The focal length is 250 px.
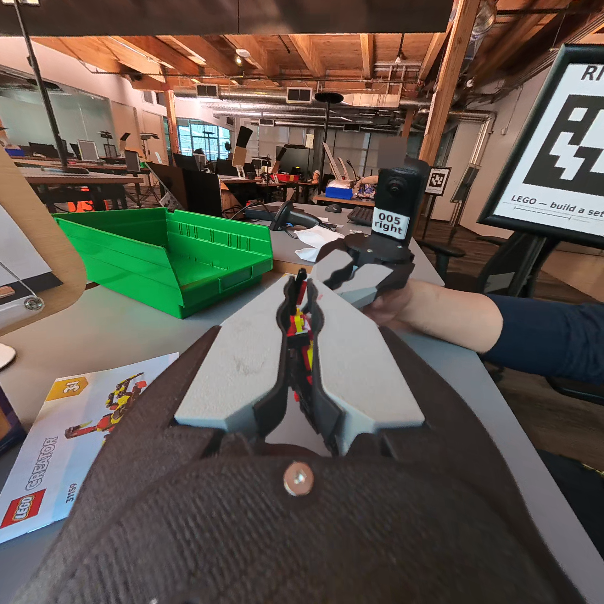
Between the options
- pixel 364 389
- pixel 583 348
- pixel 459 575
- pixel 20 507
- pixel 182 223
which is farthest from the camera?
pixel 182 223

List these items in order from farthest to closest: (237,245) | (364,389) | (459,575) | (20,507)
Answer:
1. (237,245)
2. (20,507)
3. (364,389)
4. (459,575)

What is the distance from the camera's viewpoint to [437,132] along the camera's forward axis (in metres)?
3.022

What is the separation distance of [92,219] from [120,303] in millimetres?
195

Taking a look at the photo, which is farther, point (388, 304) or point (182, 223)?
point (182, 223)

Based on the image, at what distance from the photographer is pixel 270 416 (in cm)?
7.2

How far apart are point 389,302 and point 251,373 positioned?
0.247 m

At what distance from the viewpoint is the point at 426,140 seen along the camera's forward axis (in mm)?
3152

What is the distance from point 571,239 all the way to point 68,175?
2.308 m

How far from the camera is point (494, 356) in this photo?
1.114 feet

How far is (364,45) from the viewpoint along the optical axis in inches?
168.46

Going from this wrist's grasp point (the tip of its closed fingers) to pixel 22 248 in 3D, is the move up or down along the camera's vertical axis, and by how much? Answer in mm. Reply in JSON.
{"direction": "up", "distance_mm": 35}

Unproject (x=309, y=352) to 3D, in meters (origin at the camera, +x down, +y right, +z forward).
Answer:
(0.031, 0.005, 0.157)

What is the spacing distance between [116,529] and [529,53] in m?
6.948

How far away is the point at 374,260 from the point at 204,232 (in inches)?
15.84

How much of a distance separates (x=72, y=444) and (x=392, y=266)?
0.961ft

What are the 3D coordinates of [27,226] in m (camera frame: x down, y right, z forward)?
(-0.073, -0.266, 0.246)

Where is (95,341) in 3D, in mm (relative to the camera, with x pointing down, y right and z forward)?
(45, -237, 290)

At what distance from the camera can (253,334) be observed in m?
0.091

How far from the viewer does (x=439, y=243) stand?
3.715ft

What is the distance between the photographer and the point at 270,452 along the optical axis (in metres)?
0.188

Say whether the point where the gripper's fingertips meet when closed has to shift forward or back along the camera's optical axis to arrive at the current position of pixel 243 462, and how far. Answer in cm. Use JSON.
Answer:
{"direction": "back", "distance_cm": 10.0}

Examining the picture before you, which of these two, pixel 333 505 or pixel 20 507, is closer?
pixel 333 505

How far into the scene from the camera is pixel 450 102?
114.59 inches

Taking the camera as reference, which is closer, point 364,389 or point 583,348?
point 364,389

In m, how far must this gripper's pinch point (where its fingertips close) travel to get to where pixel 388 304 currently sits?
0.177

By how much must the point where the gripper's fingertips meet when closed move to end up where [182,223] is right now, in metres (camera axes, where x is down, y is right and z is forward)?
(-0.155, -0.257, 0.396)
